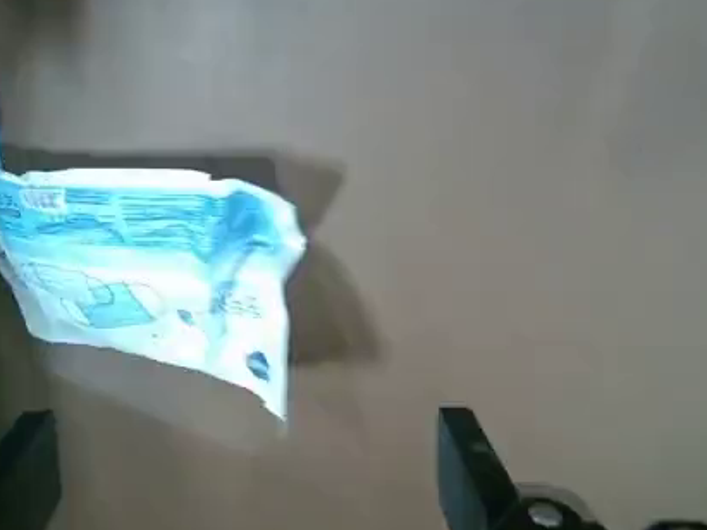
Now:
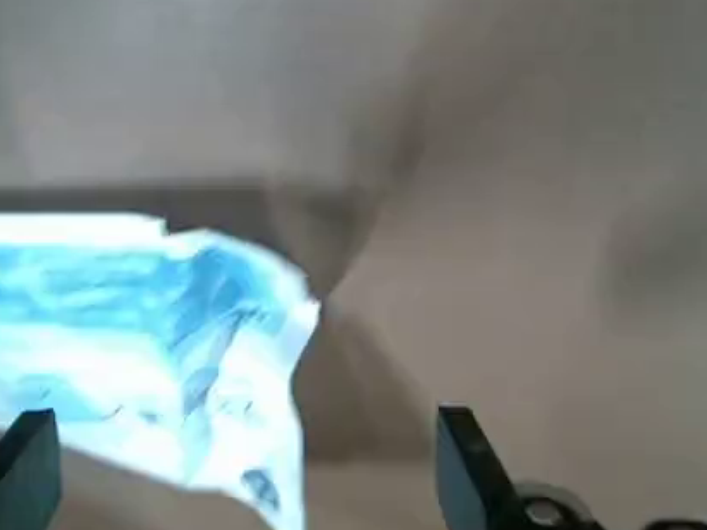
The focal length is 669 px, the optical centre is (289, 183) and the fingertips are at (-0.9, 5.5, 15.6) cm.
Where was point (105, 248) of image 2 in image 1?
[168, 190]
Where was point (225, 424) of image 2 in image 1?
[237, 319]
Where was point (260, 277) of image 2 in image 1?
[269, 213]
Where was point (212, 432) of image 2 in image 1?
[227, 326]
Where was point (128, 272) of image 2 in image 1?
[182, 207]
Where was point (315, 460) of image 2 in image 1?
[297, 358]
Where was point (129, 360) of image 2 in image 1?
[176, 271]
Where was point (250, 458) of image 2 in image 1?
[253, 343]
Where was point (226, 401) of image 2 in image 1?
[238, 303]
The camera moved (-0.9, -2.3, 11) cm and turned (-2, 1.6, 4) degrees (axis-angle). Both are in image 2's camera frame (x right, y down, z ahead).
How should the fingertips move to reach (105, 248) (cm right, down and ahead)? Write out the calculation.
Same point in image 1: (168, 190)
Lens distortion: small
With the camera's turn undone = (168, 190) rotated by (2, -1.6, -4) degrees = (149, 176)
Parallax in y = 176 − 248 = -72 px
Pixels from centre = 176 − 183 = -7 px
Depth = (focal length × move down − pixels from centre × move ahead) / parallax = (669 × (-2.3) − (-7) × 11) / (-72) = (-1538.7 − (-77)) / (-72) = -1461.7 / (-72) = 20.3 cm
Right of the camera = (x − centre x) × depth / focal length = (105 − 289) × 20.3 / 669 = -5.6 cm
Down from the camera = (y − centre y) × depth / focal length = (248 − 183) × 20.3 / 669 = 2.0 cm
Offset = (right, down, depth) − fingertips = (-5.6, 2.0, 20.3) − (-0.9, 5.5, 15.6) = (-4.7, -3.5, 4.7) cm
Between the fingers? no
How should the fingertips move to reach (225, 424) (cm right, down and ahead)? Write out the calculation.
Same point in image 1: (237, 319)
Lens distortion: small
With the camera's turn undone = (237, 319) rotated by (2, -1.6, -4) degrees = (227, 299)
Parallax in y = 299 − 424 = -125 px
Pixels from centre = 299 − 183 = 116 px
Depth = (focal length × move down − pixels from centre × move ahead) / parallax = (669 × (-2.3) − 116 × 11) / (-125) = (-1538.7 − 1276) / (-125) = -2814.7 / (-125) = 22.5 cm
Right of the camera = (x − centre x) × depth / focal length = (225 − 289) × 22.5 / 669 = -2.2 cm
Down from the camera = (y − centre y) × depth / focal length = (424 − 183) × 22.5 / 669 = 8.1 cm
Offset = (right, down, depth) − fingertips = (-2.2, 8.1, 22.5) − (-0.9, 5.5, 15.6) = (-1.3, 2.6, 6.9) cm
Between the fingers? no
